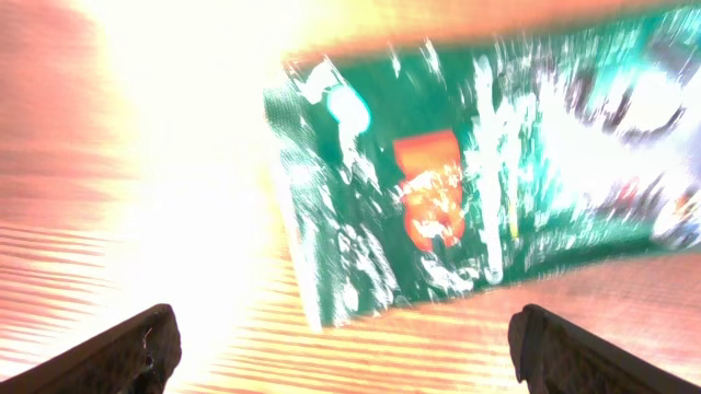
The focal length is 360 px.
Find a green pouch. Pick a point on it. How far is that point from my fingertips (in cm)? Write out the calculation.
Where the fingertips would meet: pixel (348, 323), depth ≈ 9.5 cm
Green pouch: pixel (490, 160), depth ≈ 17.4 cm
Ahead = object depth - fingertip depth = 17.4 - 9.5 = 7.9 cm
Right of the fingertips ≈ 6.9 cm
Down from the fingertips ≈ -5.2 cm
Distance = √(ahead² + right² + down²) = √(7.9² + 6.9² + (-5.2)²) = 11.7 cm
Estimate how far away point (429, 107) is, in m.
0.166
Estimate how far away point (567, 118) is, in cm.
16.8
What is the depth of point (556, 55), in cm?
16.0
